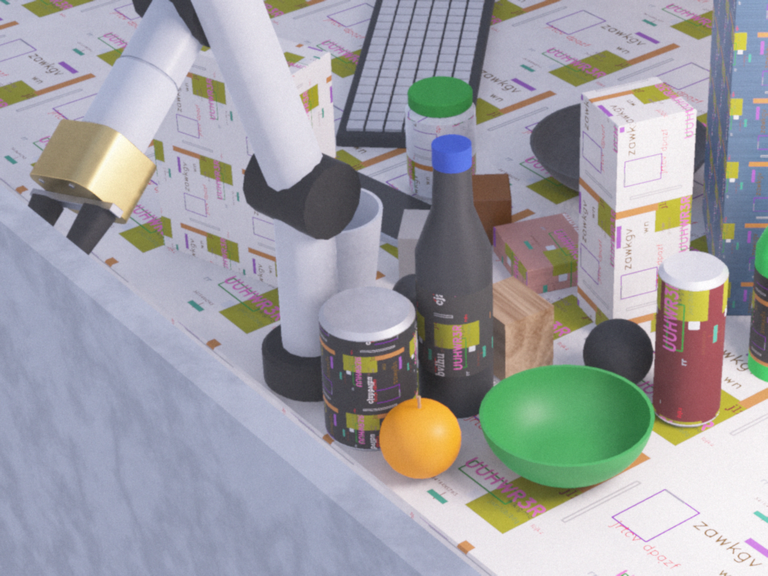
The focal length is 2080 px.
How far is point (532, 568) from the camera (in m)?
1.488
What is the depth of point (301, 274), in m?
1.624
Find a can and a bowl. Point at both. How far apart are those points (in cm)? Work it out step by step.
Can: at (689, 338), depth ≈ 157.7 cm
Bowl: at (566, 424), depth ≈ 162.4 cm
Offset in the image plane ≈ 11.2 cm
Depth offset = 162.4 - 157.7 = 4.7 cm
Distance = √(offset in the image plane² + depth offset²) = √(11.2² + 4.7²) = 12.1 cm
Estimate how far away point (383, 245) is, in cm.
187.6
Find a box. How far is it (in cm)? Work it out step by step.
Pixel: (540, 251)
Edge pixels: (502, 263), (578, 248)
Size in pixels = √((578 - 502)² + (263 - 248)²) = 77 px
Actual size ≈ 6.9 cm
Depth = focal length × actual size / size in pixels = 2080 × 6.9 / 77 = 186.4 cm
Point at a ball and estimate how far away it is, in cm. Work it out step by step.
Pixel: (619, 349)
Edge pixels: (588, 335), (653, 360)
Size in pixels = √((653 - 588)² + (360 - 335)²) = 70 px
Actual size ≈ 5.5 cm
Depth = focal length × actual size / size in pixels = 2080 × 5.5 / 70 = 163.4 cm
